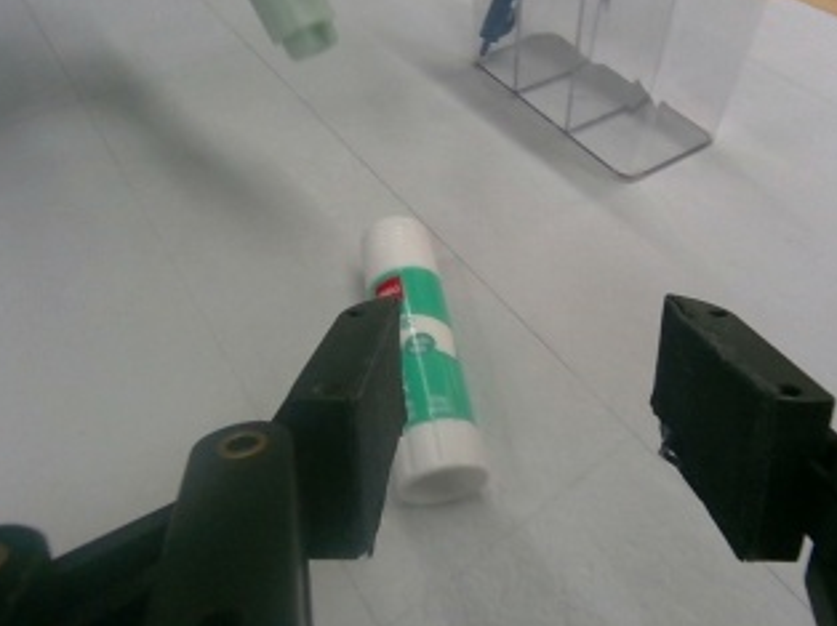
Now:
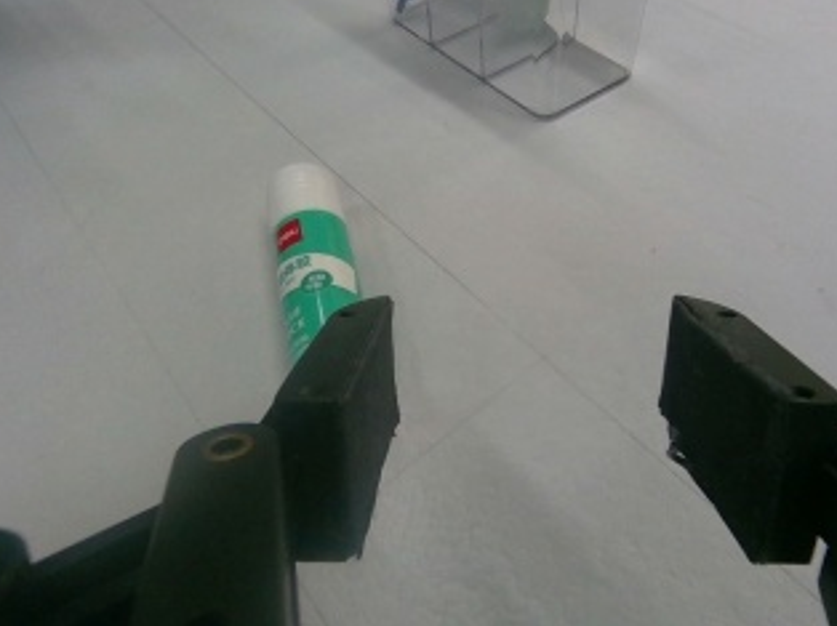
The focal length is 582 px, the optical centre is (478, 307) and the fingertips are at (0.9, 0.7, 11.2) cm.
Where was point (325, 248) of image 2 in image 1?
[426, 310]
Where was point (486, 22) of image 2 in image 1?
[570, 74]
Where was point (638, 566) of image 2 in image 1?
out of view
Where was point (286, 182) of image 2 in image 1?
[385, 236]
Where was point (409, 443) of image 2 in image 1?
[502, 515]
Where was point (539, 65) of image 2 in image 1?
[624, 122]
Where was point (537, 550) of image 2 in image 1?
out of view
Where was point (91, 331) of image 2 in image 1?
[182, 368]
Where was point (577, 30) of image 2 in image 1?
[662, 90]
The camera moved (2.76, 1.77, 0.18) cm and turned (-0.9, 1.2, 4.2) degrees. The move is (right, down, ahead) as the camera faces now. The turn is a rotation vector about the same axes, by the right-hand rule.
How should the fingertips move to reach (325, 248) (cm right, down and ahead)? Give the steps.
Same point in image 1: (426, 310)
Lens distortion: small
With the camera's turn undone = (426, 310) rotated by (0.9, -1.2, -4.2) degrees = (414, 305)
Disparity in x = 414 - 325 = 89 px
Pixels from centre = 414 - 478 = -64 px
Depth = (focal length * move right - pixels from centre * move ahead) / disparity = (582 * 2.76 - (-64) * 0.18) / 89 = (1606.32 - (-11.52)) / 89 = 1617.84 / 89 = 18.2 cm
Right of the camera = (x - centre x) * depth / focal length = (325 - 478) * 18.2 / 582 = -4.8 cm
Down from the camera = (y - centre y) * depth / focal length = (248 - 307) * 18.2 / 582 = -1.8 cm
From the fingertips = (right, down, depth) - fingertips = (-4.8, -1.8, 18.2) - (0.9, 0.7, 11.2) = (-5.7, -2.5, 7.0) cm
Between the fingers? no
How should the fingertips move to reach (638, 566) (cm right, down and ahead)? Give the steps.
Same point in image 1: out of view, so can't triangulate
Depth by eye ≈ 14.5 cm
Right of the camera = (x - centre x) * depth / focal length = (638 - 478) * 14.5 / 582 = 4.0 cm
Down from the camera = (y - centre y) * depth / focal length = (566 - 307) * 14.5 / 582 = 6.5 cm
From the fingertips = (right, down, depth) - fingertips = (4.0, 6.5, 14.5) - (0.9, 0.7, 11.2) = (3.1, 5.8, 3.3) cm
Between the fingers? no
